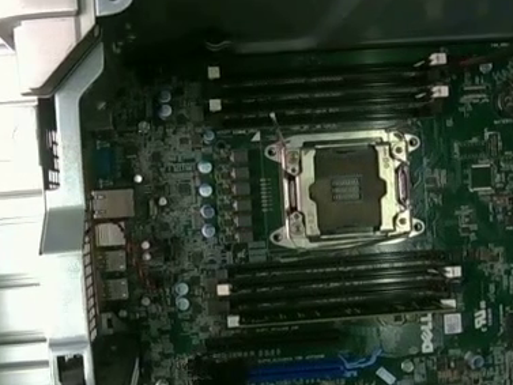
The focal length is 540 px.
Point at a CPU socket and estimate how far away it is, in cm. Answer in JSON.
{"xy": [346, 182], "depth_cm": 34.8}
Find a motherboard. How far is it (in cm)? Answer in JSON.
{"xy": [328, 223], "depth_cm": 34.8}
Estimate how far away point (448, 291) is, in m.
0.344
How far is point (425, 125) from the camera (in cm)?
35.0
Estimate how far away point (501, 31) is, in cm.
33.6
